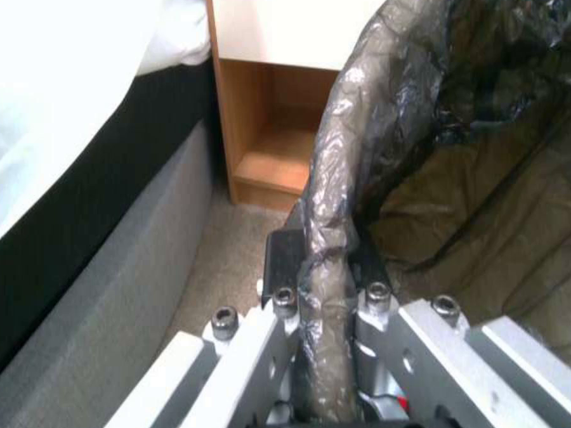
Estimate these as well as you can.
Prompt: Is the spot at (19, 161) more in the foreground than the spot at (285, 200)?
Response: Yep

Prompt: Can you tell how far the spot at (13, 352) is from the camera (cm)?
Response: 29.5

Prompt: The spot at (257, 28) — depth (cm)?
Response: 51.4

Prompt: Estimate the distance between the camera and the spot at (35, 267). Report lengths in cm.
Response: 30.4

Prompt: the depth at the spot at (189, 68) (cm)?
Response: 53.3

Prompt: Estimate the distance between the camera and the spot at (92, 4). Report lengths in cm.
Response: 22.5

